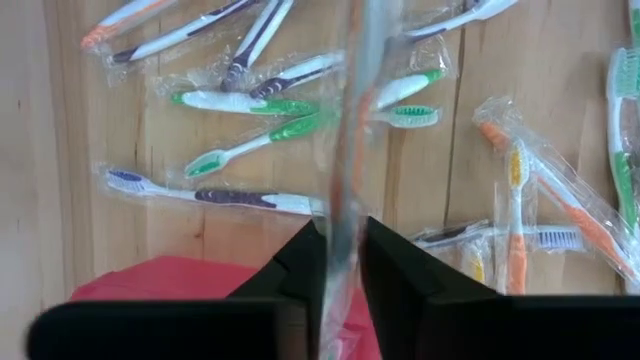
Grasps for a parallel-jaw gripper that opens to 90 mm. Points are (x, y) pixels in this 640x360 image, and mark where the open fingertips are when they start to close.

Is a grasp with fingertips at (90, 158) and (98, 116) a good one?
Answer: No

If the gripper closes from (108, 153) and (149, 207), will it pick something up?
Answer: No

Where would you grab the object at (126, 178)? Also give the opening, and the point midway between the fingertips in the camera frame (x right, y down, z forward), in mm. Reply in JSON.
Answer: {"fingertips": [[123, 207], [150, 162]], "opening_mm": 41, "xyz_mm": [-133, 6, 239]}

